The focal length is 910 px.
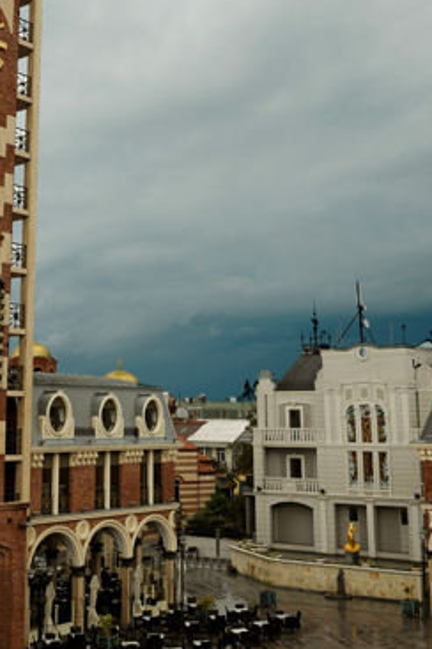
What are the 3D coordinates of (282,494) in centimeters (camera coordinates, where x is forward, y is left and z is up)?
(6500, -441, -1137)

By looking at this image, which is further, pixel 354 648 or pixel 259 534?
pixel 259 534

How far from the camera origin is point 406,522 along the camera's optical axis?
6120cm

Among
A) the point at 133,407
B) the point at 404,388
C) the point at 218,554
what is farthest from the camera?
the point at 218,554

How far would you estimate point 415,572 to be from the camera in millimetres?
53308

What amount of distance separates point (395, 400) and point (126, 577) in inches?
875

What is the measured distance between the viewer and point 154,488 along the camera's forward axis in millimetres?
51004

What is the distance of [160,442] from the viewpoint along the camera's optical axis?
50.8 m

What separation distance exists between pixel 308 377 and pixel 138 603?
2219 centimetres

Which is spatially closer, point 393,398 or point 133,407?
point 133,407

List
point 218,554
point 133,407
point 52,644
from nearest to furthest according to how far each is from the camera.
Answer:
point 52,644 → point 133,407 → point 218,554

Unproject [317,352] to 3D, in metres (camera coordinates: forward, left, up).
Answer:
(69.56, -7.48, -1.95)

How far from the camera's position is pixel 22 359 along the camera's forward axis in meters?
42.4

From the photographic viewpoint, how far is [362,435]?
6244 cm

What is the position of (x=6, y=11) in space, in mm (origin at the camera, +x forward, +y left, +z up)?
(41019, 9869, 14729)

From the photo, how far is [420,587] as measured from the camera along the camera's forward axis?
2070 inches

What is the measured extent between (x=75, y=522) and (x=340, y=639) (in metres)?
13.3

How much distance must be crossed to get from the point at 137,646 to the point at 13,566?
19.8 feet

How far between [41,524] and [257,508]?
2663 centimetres

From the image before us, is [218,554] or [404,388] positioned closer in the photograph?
[404,388]

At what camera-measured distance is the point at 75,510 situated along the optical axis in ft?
147

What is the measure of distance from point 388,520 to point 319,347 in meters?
14.1

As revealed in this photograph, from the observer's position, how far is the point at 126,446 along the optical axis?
48.1 m
